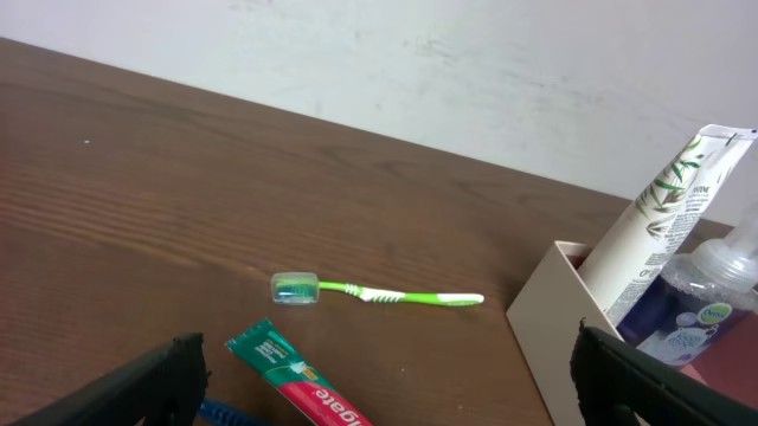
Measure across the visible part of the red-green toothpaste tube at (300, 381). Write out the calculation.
Real size ≈ 2.3 cm
Endpoints: (286, 396), (313, 369)
Apparent size = √((313 - 286)² + (396 - 369)²) = 38 px
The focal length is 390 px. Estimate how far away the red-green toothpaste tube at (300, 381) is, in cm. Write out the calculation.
Depth = focal length × real size / apparent size = 390 × 2.3 / 38 = 23.6 cm
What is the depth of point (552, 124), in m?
0.603
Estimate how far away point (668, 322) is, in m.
0.309
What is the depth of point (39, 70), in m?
0.496
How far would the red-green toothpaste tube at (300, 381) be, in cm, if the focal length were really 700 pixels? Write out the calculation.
Depth = focal length × real size / apparent size = 700 × 2.3 / 38 = 42.4 cm
